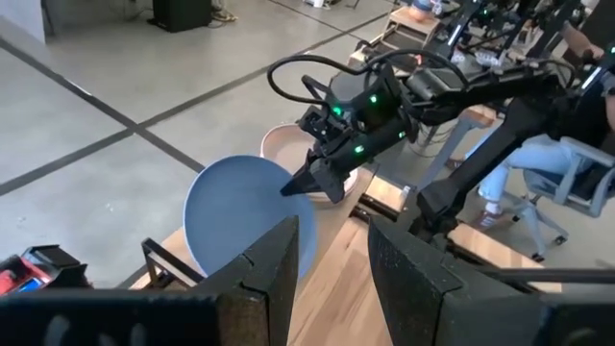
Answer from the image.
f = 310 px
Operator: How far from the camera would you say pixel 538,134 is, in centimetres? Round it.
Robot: 53 centimetres
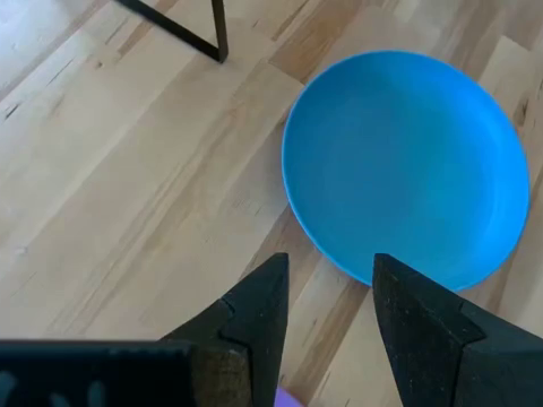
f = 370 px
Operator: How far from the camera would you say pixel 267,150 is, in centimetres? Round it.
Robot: 30 centimetres
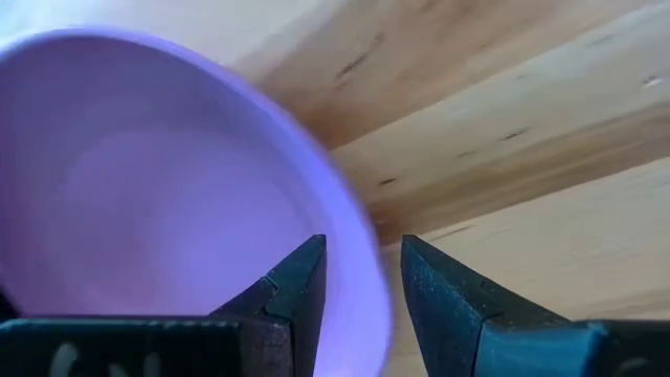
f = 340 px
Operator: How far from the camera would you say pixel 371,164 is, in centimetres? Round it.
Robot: 12 centimetres
